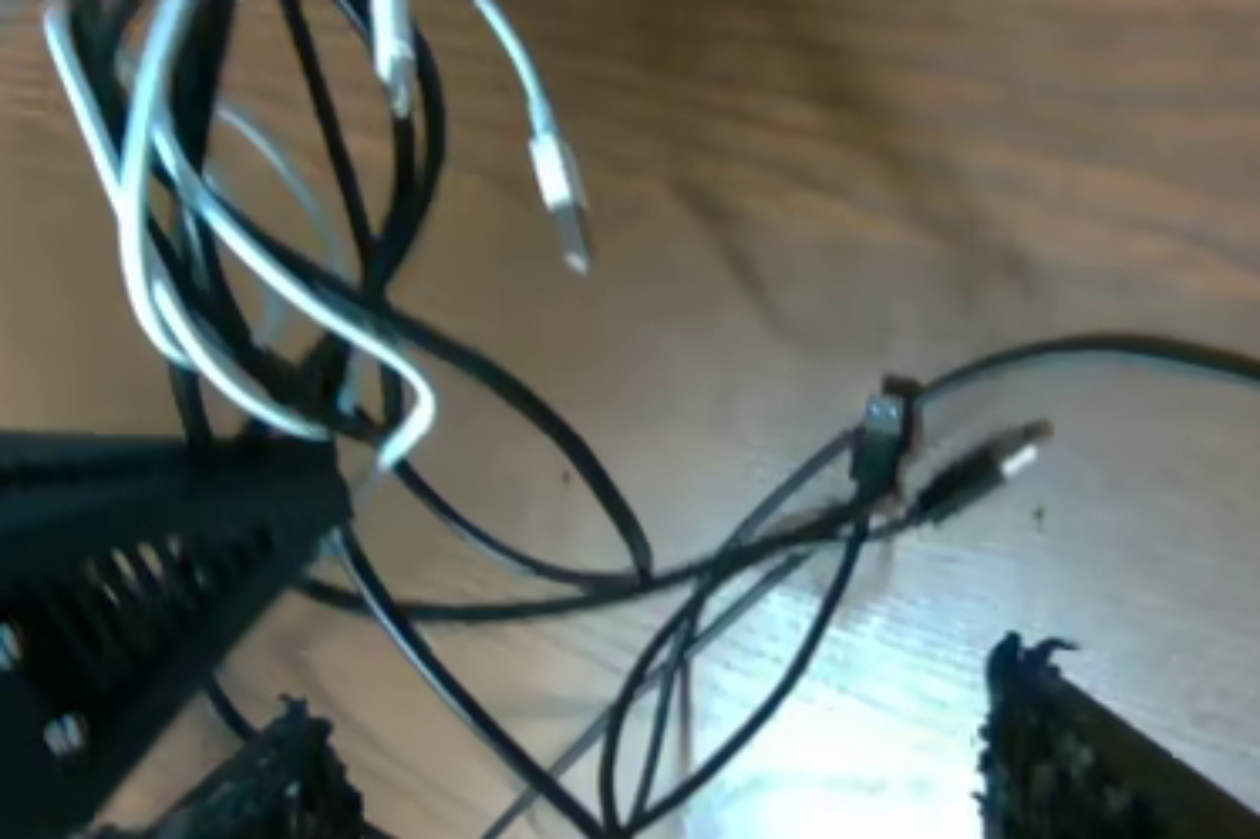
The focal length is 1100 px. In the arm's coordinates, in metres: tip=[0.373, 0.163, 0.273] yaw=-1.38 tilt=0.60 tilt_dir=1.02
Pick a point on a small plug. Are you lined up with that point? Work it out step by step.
Small plug: pixel (975, 476)
Where the gripper would land, going straight down: (1033, 474)
Error right in the image: about -0.018 m
Error up in the image: about -0.002 m
Image right, in the arm's axes = (cos(yaw), sin(yaw)) = (cos(-1.38), sin(-1.38)) = (0.190, -0.982)
Image up, in the arm's axes = (-sin(yaw), cos(yaw)) = (0.982, 0.190)
Move = error right * image right + error up * image up = -0.018 * (0.190, -0.982) + (-0.002) * (0.982, 0.190) = (-0.005, 0.017) m
Target = tip + move = (0.373, 0.163) + (-0.005, 0.017) = (0.368, 0.180) m
Distance to move = sqrt((-0.005)^2 + 0.017^2) = 0.018 m
Lined up (within 0.02 m)? 0.018 < 0.02, so yes
